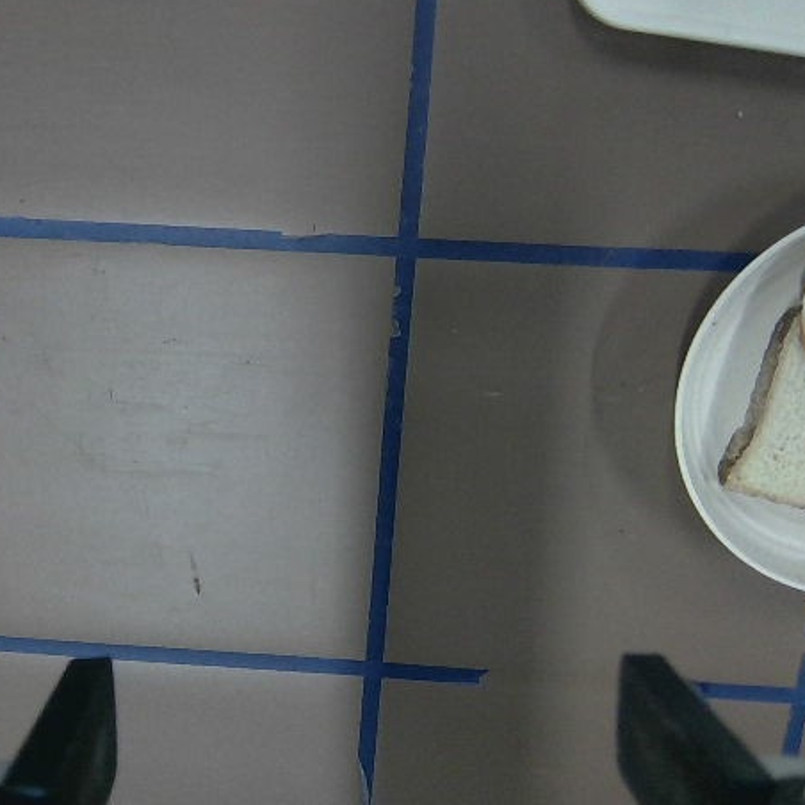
Please tell me the depth of the plate @ column 802, row 547 as seen from the camera. Answer in cm. Tell me briefly.
The plate @ column 802, row 547 sits 43.4 centimeters from the camera.
Should you shift left or right to be lined up with the bread @ column 795, row 453? Use a full sentence.
Compared with the jaws, the bread @ column 795, row 453 is off to the right.
Along the approach axis, how far is the bread @ column 795, row 453 ahead of the jaws, in cm? Use a full sentence.
The remaining forward travel before the fingers are even with the bread @ column 795, row 453 is 25.4 centimeters.
For the plate @ column 802, row 547, what's the left/right correction for the gripper, in cm? Use a full sentence.
To line the gripper up with the plate @ column 802, row 547, it needs to move 25.3 centimeters right.
